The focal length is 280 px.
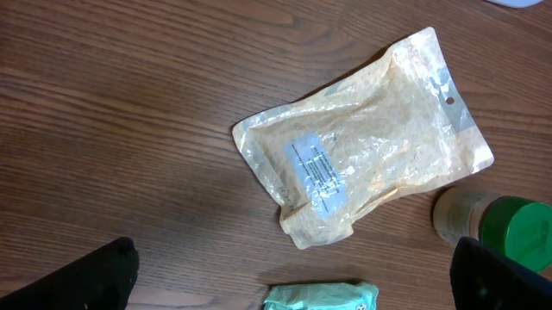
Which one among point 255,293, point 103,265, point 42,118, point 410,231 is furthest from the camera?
point 410,231

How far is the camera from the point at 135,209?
25.1cm

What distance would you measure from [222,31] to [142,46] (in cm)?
7.1

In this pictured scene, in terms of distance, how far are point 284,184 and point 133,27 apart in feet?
0.63

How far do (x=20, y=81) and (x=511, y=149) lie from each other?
51.3 cm

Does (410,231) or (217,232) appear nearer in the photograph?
(217,232)

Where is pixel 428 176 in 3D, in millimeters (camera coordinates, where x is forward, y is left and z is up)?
(286, -155, -22)

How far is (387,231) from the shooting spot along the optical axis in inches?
12.16

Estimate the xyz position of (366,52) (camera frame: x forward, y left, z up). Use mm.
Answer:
(291, -94, 109)

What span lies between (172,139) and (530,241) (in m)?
0.34

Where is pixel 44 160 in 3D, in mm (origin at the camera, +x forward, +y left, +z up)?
(233, 196, -4)

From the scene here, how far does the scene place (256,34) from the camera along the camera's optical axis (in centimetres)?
26.5

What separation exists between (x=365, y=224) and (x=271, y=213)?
0.345 ft

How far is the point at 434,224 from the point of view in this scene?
0.32m

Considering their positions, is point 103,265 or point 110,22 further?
point 110,22

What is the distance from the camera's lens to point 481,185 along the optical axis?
1.096ft

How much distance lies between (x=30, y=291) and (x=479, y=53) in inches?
16.50

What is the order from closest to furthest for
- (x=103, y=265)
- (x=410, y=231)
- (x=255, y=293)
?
(x=103, y=265)
(x=255, y=293)
(x=410, y=231)

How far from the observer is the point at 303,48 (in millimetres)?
276

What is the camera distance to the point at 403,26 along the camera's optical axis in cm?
29.9

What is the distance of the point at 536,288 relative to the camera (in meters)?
0.06

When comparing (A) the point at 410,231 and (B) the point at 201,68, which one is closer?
(B) the point at 201,68

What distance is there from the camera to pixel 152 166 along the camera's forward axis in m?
0.25
